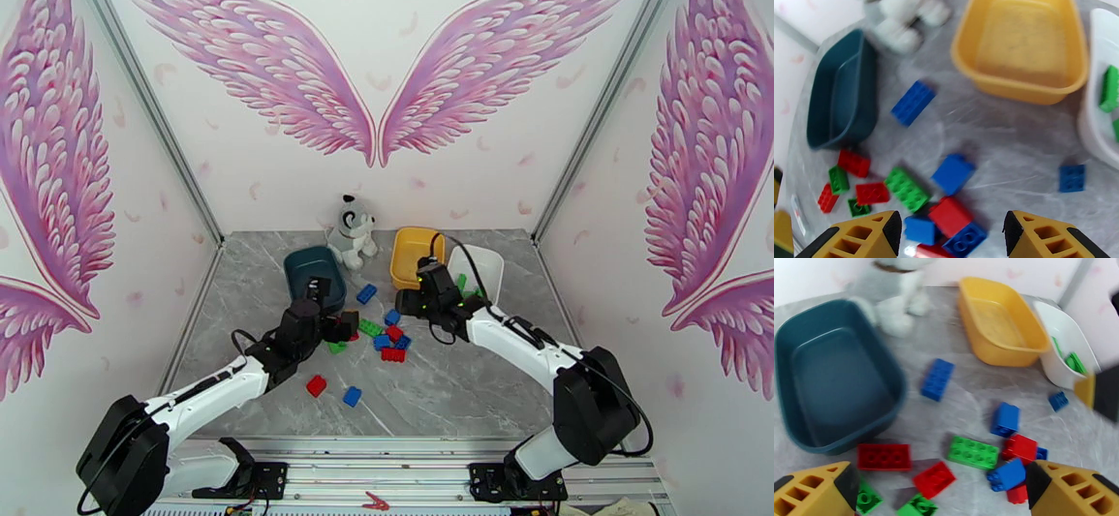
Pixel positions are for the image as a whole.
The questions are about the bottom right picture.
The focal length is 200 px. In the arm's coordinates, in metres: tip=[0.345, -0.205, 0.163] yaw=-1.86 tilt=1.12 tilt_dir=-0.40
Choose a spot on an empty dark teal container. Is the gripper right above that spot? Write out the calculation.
Empty dark teal container: pixel (831, 376)
Going straight down, the gripper lands at: (919, 489)
Gap right in the picture: about -0.147 m
Gap up in the picture: about 0.150 m
Picture right, in the arm's axes = (cos(yaw), sin(yaw)) = (cos(-1.86), sin(-1.86)) = (-0.285, -0.958)
Picture up, in the arm's axes = (-sin(yaw), cos(yaw)) = (0.958, -0.285)
Move = gap right * picture right + gap up * picture up = -0.147 * (-0.285, -0.958) + 0.150 * (0.958, -0.285) = (0.186, 0.098) m
Goal = tip + move = (0.345, -0.205) + (0.186, 0.098) = (0.531, -0.107) m
Distance to move = sqrt(0.186^2 + 0.098^2) = 0.210 m
Lined up (within 0.02 m)? 0.210 >= 0.02, so no
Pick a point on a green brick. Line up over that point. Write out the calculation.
Green brick: pixel (972, 452)
Going straight down, the gripper lands at: (919, 489)
Gap right in the picture: about 0.067 m
Gap up in the picture: about 0.049 m
Picture right, in the arm's axes = (cos(yaw), sin(yaw)) = (cos(-1.86), sin(-1.86)) = (-0.285, -0.958)
Picture up, in the arm's axes = (-sin(yaw), cos(yaw)) = (0.958, -0.285)
Move = gap right * picture right + gap up * picture up = 0.067 * (-0.285, -0.958) + 0.049 * (0.958, -0.285) = (0.028, -0.078) m
Goal = tip + move = (0.345, -0.205) + (0.028, -0.078) = (0.373, -0.283) m
Distance to move = sqrt(0.028^2 + (-0.078)^2) = 0.083 m
Lined up to begin with (within 0.02 m)? 0.083 >= 0.02, so no
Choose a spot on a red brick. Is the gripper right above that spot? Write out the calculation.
Red brick: pixel (884, 456)
Going straight down, the gripper lands at: (919, 489)
Gap right in the picture: about -0.043 m
Gap up in the picture: about 0.037 m
Picture right, in the arm's axes = (cos(yaw), sin(yaw)) = (cos(-1.86), sin(-1.86)) = (-0.285, -0.958)
Picture up, in the arm's axes = (-sin(yaw), cos(yaw)) = (0.958, -0.285)
Move = gap right * picture right + gap up * picture up = -0.043 * (-0.285, -0.958) + 0.037 * (0.958, -0.285) = (0.048, 0.031) m
Goal = tip + move = (0.345, -0.205) + (0.048, 0.031) = (0.393, -0.174) m
Distance to move = sqrt(0.048^2 + 0.031^2) = 0.057 m
Lined up (within 0.02 m)? 0.057 >= 0.02, so no
